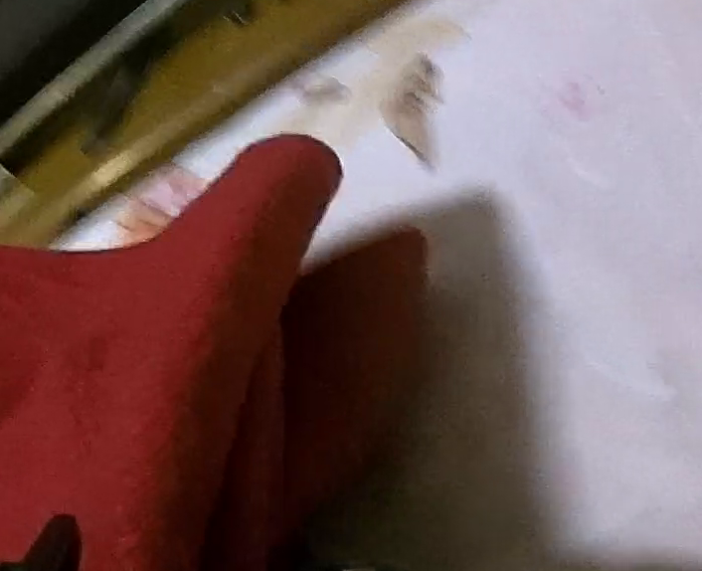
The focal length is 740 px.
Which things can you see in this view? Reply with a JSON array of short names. ["red cloth", "white surface with faint coloured patches", "yellowish-brown strip", "dark object tip at the bottom edge"]
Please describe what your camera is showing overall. A piece of fabric with a rounded fold fills the left and lower part of the view, in front of a pale surface with faint coloured patches. A shadow falls across the pale surface, and a yellowish-brown strip runs diagonally across the top left corner. The picture is rather blurry.
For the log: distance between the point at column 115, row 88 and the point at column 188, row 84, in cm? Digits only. 13.1
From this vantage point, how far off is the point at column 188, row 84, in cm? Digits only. 74.7
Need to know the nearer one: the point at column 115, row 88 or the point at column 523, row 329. point at column 523, row 329
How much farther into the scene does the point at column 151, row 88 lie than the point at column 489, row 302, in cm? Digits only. 57.9
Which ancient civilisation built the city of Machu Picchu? Machu Picchu was built by the Inca.
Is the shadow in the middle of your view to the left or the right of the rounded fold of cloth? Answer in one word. Right
